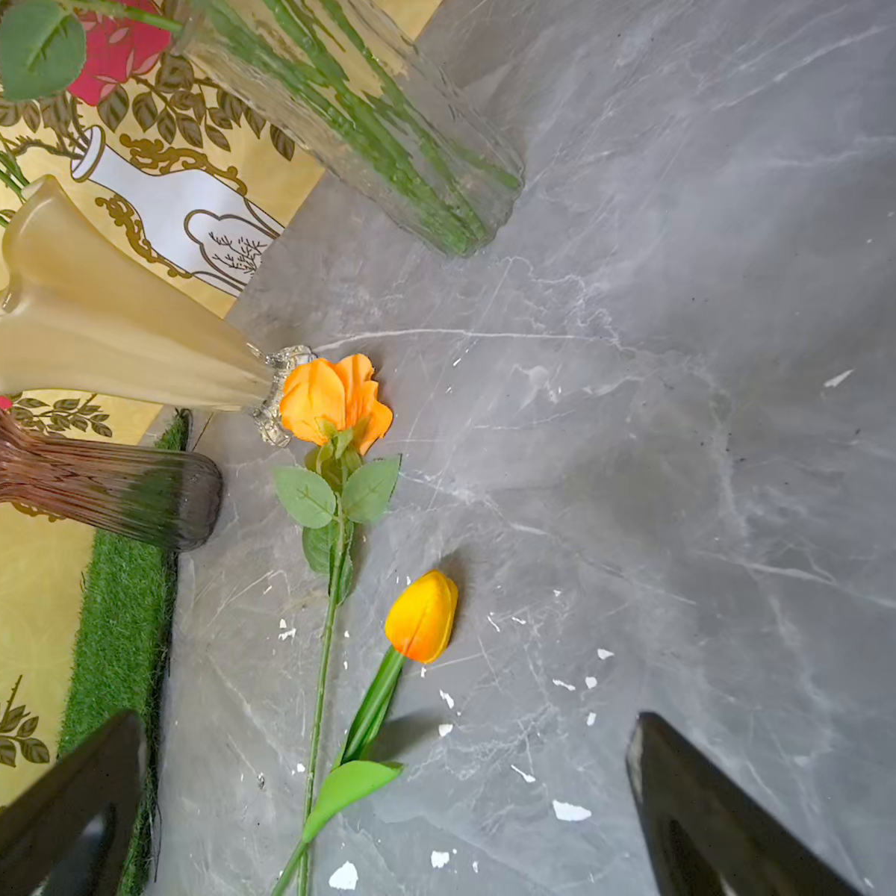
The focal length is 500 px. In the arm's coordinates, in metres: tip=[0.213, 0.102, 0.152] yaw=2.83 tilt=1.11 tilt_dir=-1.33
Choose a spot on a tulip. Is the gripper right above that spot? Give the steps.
Tulip: pixel (422, 616)
Going straight down, the gripper lands at: (673, 710)
Offset right in the image ~ -0.101 m
Offset up in the image ~ 0.037 m
Image right, in the arm's axes = (cos(yaw), sin(yaw)) = (cos(2.83), sin(2.83)) = (-0.952, 0.307)
Image up, in the arm's axes = (-sin(yaw), cos(yaw)) = (-0.307, -0.952)
Move = offset right * image right + offset up * image up = -0.101 * (-0.952, 0.307) + 0.037 * (-0.307, -0.952) = (0.085, -0.066) m
New position = tip + move = (0.213, 0.102) + (0.085, -0.066) = (0.298, 0.036) m
Distance to move = sqrt(0.085**2 + (-0.066)**2) = 0.108 m
Lined up (within 0.02 m)? 0.108 >= 0.02, so no
